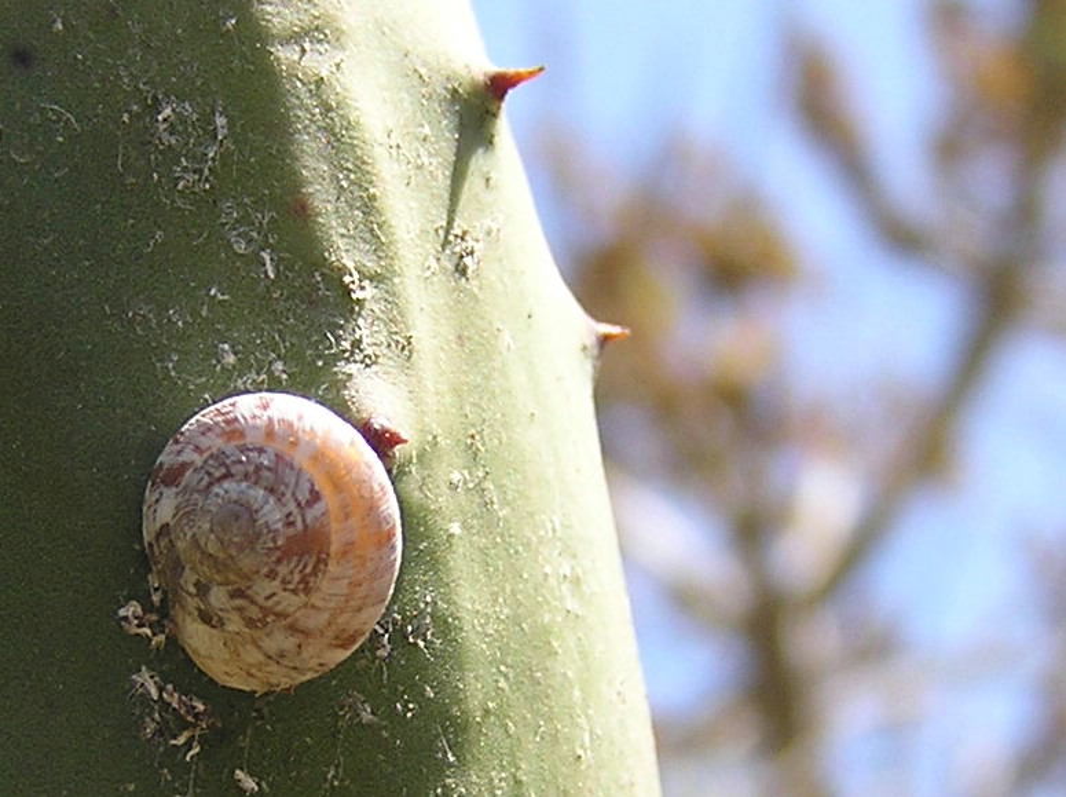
The distance between the lens and the snail shell located at (x=271, y=538) is 13 cm.
